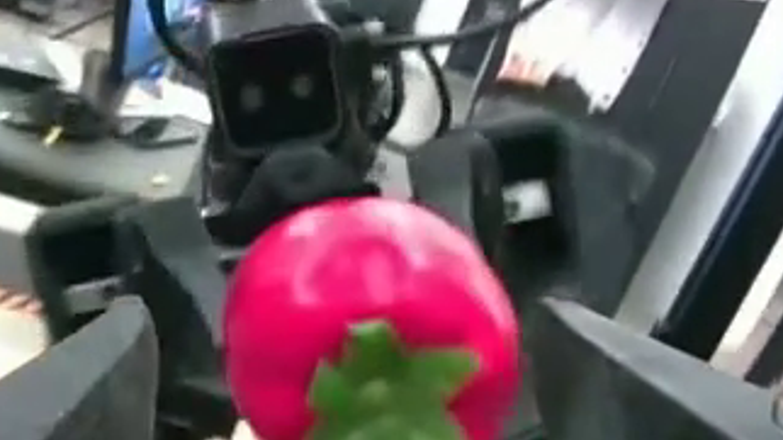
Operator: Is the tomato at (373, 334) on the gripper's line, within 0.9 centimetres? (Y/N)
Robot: N
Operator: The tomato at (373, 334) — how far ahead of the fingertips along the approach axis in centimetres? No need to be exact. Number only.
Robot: 4
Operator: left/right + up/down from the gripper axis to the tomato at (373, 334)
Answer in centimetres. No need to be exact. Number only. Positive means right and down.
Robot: 1, 2
